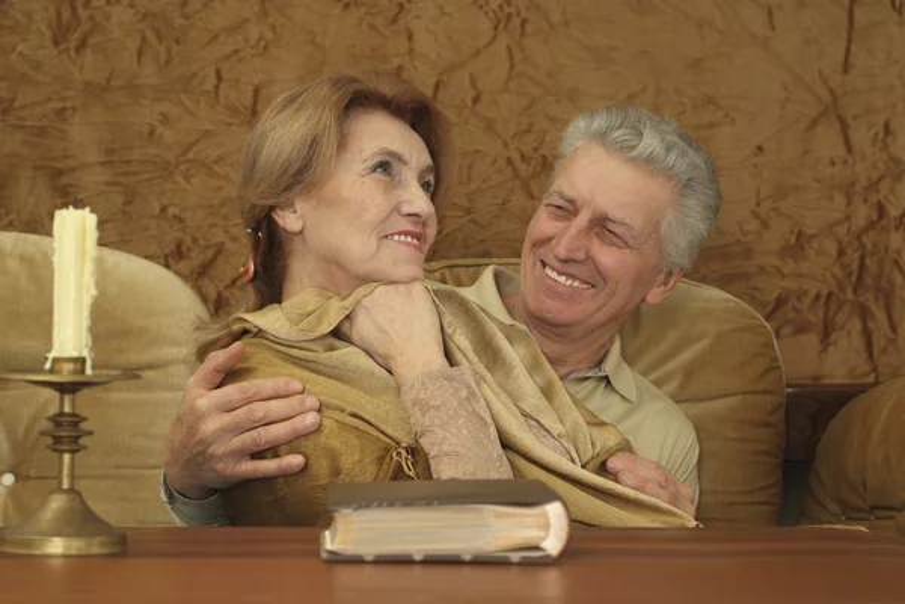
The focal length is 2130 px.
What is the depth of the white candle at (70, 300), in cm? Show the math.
Edges: (77, 208), (69, 359)
True size ≈ 11.3 cm
Size in the image = √((77 - 69)² + (359 - 208)²) = 151 px
Distance from the camera = focal length × true size / size in the image = 2130 × 11.3 / 151 = 159.4 cm
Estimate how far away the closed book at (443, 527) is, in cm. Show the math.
Edges: (322, 531), (569, 530)
True size ≈ 18.3 cm
Size in the image = √((569 - 322)² + (531 - 530)²) = 247 px
Distance from the camera = focal length × true size / size in the image = 2130 × 18.3 / 247 = 157.8 cm
